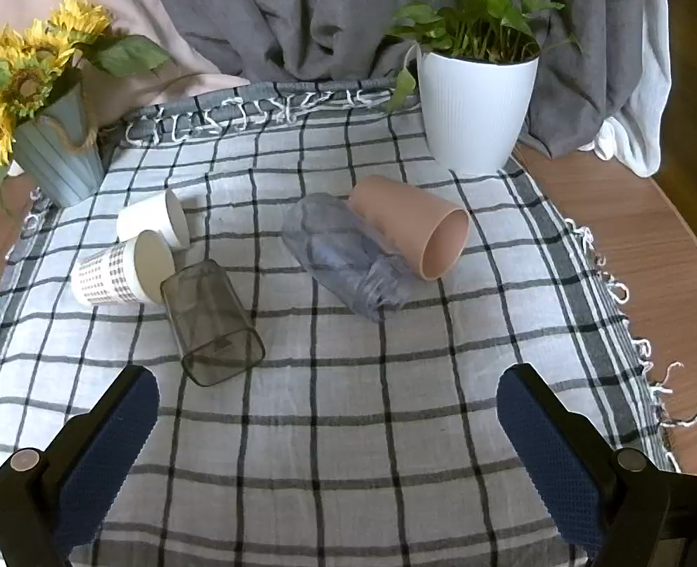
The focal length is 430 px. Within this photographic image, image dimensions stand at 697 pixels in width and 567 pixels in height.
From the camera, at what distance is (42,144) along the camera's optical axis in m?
0.421

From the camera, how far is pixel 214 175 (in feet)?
1.685

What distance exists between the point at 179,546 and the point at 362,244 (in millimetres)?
288

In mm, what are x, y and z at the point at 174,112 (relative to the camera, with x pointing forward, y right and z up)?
(579, -261, 255)

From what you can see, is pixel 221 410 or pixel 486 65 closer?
pixel 221 410

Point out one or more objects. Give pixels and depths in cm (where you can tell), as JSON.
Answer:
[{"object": "smoky grey square cup", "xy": [214, 322], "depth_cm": 33.1}, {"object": "clear bluish cup", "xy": [344, 258]}, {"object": "white potted plant", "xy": [474, 113], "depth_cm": 42.3}, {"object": "check-patterned paper cup", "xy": [120, 270], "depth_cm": 35.4}, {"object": "pink cup", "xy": [410, 222], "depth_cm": 36.7}, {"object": "white cup", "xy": [154, 216], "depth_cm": 40.0}]

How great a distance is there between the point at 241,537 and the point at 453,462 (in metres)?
0.164

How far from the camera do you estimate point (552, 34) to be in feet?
1.419

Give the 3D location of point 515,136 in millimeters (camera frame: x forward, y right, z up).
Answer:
(461, 198, 167)

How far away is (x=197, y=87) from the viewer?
0.590 m

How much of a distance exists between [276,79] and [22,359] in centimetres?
50.3

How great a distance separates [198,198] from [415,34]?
1.044 feet

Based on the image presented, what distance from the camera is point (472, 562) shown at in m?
0.249

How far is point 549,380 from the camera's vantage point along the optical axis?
32.9cm

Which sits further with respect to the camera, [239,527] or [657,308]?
[657,308]

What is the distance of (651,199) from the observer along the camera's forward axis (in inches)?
18.11

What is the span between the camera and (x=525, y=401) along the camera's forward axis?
0.309 ft
